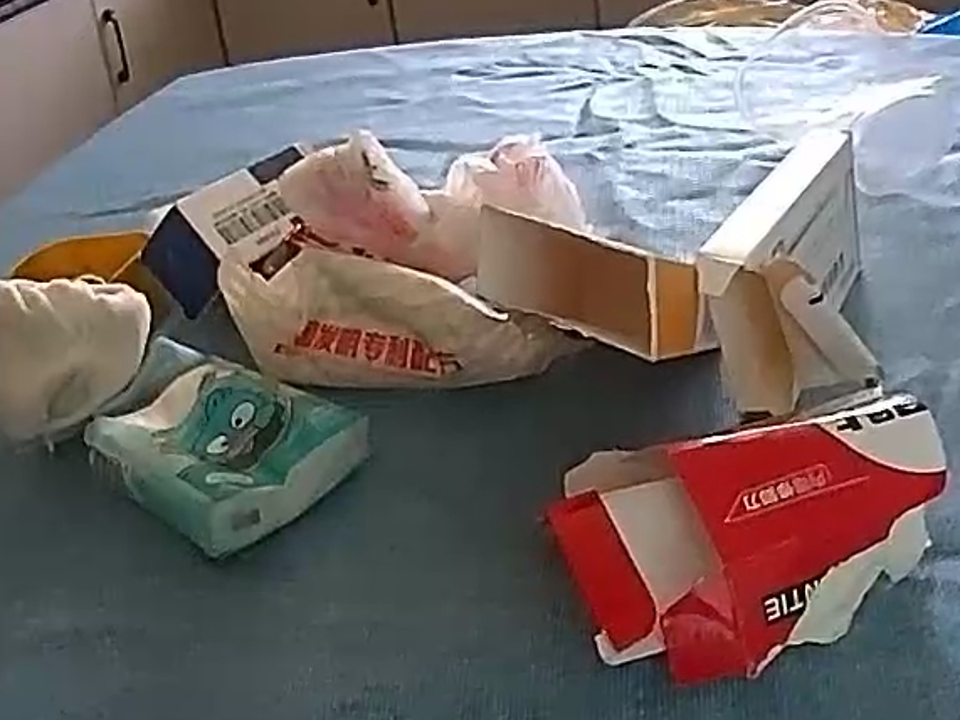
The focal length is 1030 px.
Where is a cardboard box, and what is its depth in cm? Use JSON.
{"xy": [759, 293], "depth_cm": 27.1}
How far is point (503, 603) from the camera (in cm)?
24.7
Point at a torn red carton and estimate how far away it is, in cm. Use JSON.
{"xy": [720, 552], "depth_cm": 21.6}
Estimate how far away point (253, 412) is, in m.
0.279
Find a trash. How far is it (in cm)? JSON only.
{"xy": [234, 453], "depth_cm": 26.8}
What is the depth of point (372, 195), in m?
0.296
